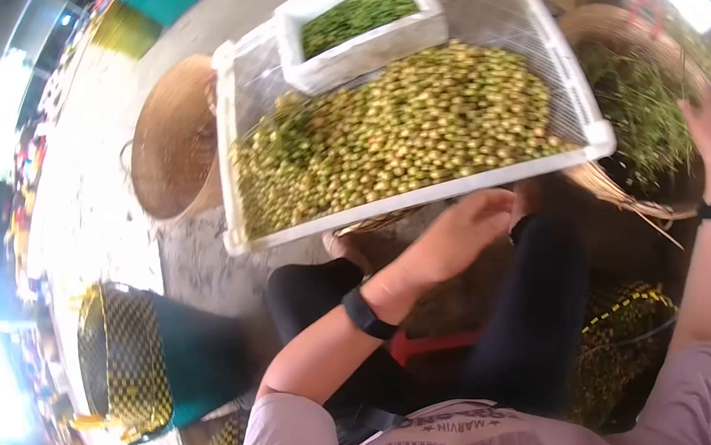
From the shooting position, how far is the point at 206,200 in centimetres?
82.3

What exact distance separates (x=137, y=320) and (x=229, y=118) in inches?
27.92

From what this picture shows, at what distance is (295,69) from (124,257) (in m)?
2.254

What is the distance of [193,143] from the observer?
1.275m

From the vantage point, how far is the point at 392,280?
0.286 metres

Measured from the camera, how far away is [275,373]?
0.305m

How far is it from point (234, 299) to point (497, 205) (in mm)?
1279

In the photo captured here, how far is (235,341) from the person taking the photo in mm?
1270

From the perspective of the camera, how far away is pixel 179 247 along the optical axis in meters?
1.532

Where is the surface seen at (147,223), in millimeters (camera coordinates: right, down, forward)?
(-1465, 0, 1689)

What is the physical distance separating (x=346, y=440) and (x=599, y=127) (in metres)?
0.672

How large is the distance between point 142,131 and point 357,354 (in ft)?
4.284

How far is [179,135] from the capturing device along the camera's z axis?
46.03 inches

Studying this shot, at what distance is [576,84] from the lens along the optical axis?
1.261 ft

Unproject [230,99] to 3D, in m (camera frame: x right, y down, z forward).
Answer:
(-0.350, -0.330, 0.705)

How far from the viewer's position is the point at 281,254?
117.3 cm

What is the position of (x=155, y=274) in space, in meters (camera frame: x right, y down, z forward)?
(-1.349, 0.329, 1.614)

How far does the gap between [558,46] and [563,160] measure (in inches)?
9.65
